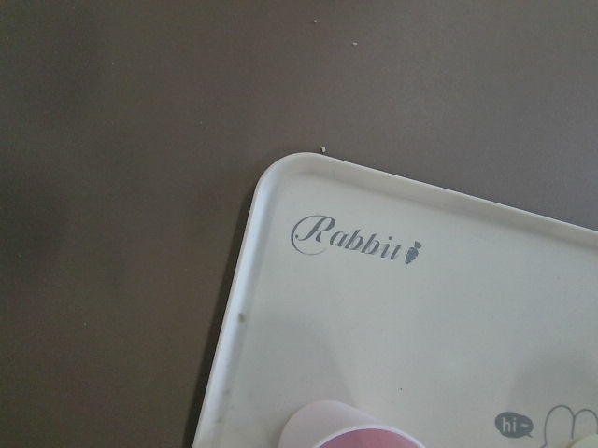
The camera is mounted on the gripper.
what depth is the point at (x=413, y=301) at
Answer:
Approximately 11.3 in
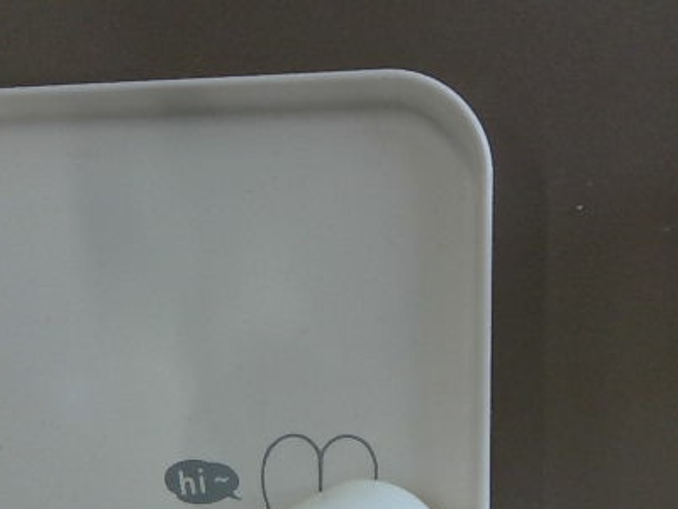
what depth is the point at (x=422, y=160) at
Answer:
Approximately 10.4 in
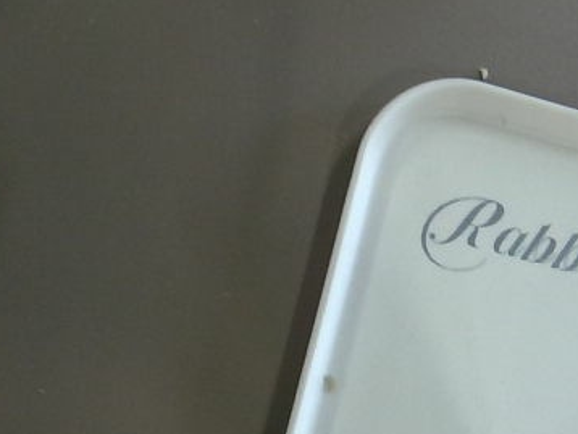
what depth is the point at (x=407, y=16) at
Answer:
Approximately 10.4 in
